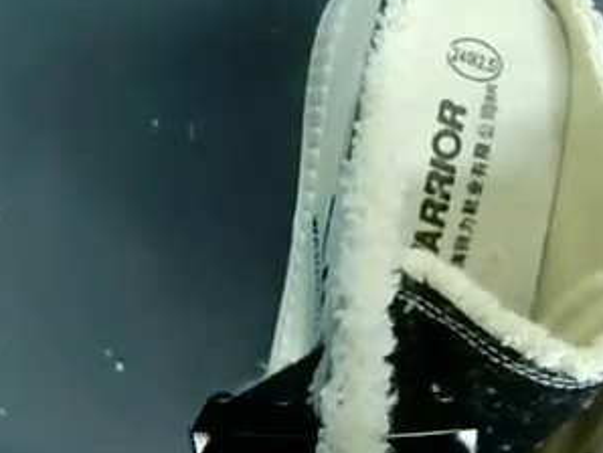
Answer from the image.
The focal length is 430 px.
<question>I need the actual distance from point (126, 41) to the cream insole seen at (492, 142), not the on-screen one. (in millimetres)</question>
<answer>Approx. 136 mm</answer>
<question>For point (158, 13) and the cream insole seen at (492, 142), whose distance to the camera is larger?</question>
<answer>Point (158, 13)</answer>
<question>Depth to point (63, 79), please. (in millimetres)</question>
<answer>Approx. 145 mm</answer>
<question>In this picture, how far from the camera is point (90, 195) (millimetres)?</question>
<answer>Approx. 150 mm</answer>
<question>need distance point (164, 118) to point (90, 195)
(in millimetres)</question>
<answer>Approx. 41 mm</answer>
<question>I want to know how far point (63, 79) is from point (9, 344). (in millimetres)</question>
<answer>Approx. 116 mm</answer>
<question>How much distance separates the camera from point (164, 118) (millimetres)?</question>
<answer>Approx. 150 mm</answer>
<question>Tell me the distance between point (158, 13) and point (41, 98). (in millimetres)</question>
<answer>Approx. 59 mm</answer>
